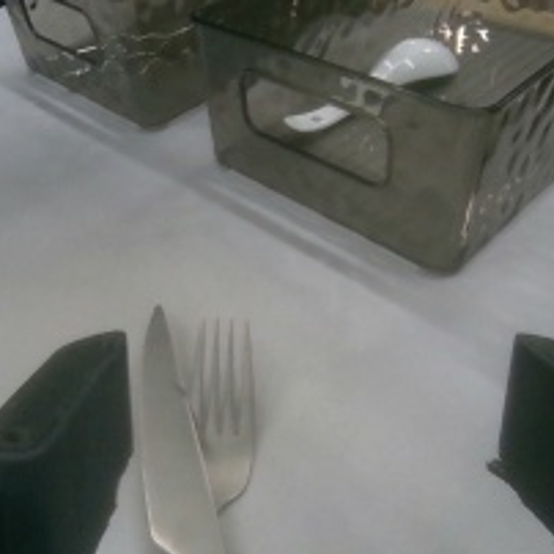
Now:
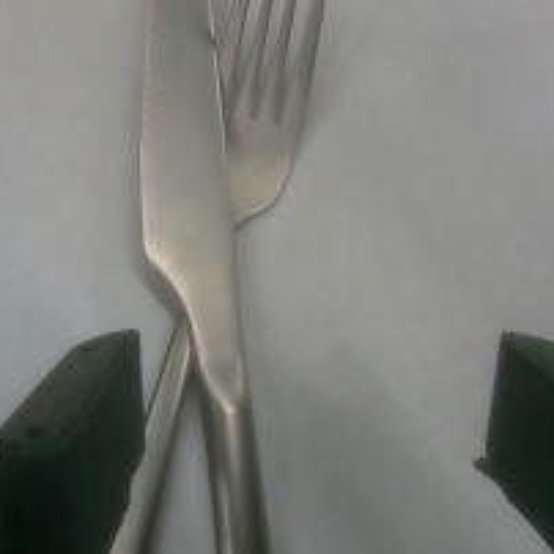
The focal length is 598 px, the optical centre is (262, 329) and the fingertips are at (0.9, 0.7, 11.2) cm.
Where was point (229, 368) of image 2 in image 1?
out of view
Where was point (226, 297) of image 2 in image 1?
out of view
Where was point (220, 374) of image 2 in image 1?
out of view
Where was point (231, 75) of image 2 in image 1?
[199, 410]
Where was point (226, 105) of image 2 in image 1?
[198, 429]
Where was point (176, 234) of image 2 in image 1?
[175, 519]
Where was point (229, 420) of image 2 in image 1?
out of view
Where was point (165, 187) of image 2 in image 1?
[163, 491]
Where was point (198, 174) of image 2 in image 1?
[185, 477]
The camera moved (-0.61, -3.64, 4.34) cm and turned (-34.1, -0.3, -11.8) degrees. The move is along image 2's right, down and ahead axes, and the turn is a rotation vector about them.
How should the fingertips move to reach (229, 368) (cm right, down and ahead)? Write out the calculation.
Match in image 1: out of view, so can't triangulate
Depth by eye ≈ 13.3 cm
Right of the camera = (x - centre x) · depth / focal length = (229 - 262) · 13.3 / 598 = -0.7 cm
Down from the camera = (y - centre y) · depth / focal length = (368 - 329) · 13.3 / 598 = 0.9 cm
From the fingertips = (right, down, depth) - fingertips = (-0.7, 0.9, 13.3) - (0.9, 0.7, 11.2) = (-1.6, 0.2, 2.1) cm
Would closing now pinch that exact spot? no
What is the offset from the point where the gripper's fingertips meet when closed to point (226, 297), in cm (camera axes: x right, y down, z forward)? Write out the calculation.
Match in image 1: out of view, so can't triangulate
Depth by eye ≈ 13.3 cm
Right of the camera = (x - centre x) · depth / focal length = (226 - 262) · 13.3 / 598 = -0.8 cm
Down from the camera = (y - centre y) · depth / focal length = (297 - 329) · 13.3 / 598 = -0.7 cm
From the fingertips = (right, down, depth) - fingertips = (-0.8, -0.7, 13.3) - (0.9, 0.7, 11.2) = (-1.7, -1.4, 2.1) cm
Would closing now pinch that exact spot? no
